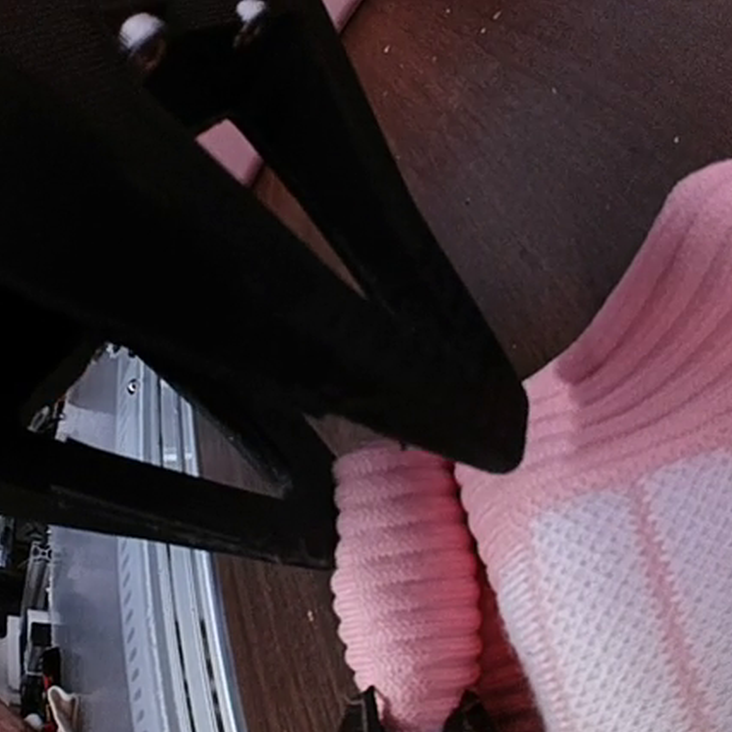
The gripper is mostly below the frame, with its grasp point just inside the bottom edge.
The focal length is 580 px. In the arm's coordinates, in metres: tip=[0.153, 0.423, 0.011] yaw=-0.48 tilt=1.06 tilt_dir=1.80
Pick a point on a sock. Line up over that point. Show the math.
Sock: at (715, 539)
Where the gripper would land: (464, 707)
Error right in the picture ≈ 0.055 m
Error up in the picture ≈ 0.027 m
Picture right, in the arm's axes = (cos(yaw), sin(yaw)) = (cos(-0.48), sin(-0.48)) = (0.887, -0.462)
Picture up, in the arm's axes = (-sin(yaw), cos(yaw)) = (0.462, 0.887)
Move = error right × picture right + error up × picture up = 0.055 × (0.887, -0.462) + 0.027 × (0.462, 0.887) = (0.061, -0.001) m
New position = tip + move = (0.153, 0.423) + (0.061, -0.001) = (0.214, 0.422) m
Distance to move = √(0.061² + (-0.001)²) = 0.061 m
Lined up before moving (within 0.02 m)? 0.061 ≥ 0.02, so no
